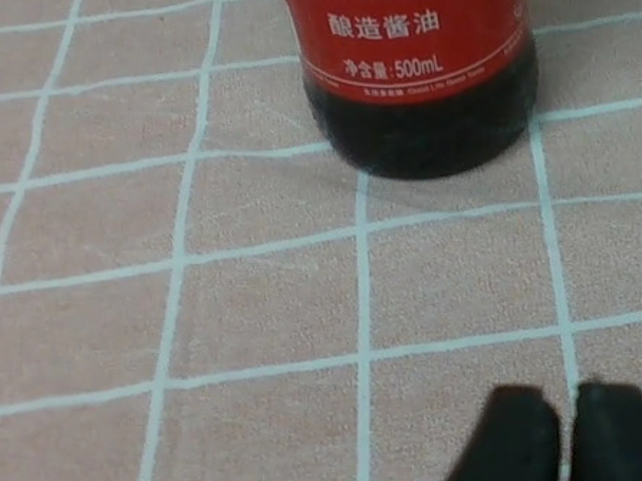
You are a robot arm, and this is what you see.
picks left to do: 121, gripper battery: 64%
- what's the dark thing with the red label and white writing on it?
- it's a bottle of soy sauce.
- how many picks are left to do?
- there are 121 picks left to do.
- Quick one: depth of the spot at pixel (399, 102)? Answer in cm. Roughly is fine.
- Approx. 32 centimetres
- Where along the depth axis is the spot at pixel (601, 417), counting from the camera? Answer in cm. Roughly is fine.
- Approx. 10 centimetres
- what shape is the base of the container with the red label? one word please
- round
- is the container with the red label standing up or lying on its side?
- standing upright
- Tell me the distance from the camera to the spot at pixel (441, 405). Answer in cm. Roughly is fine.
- Approx. 29 centimetres
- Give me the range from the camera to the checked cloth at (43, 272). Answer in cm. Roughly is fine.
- Approx. 35 centimetres
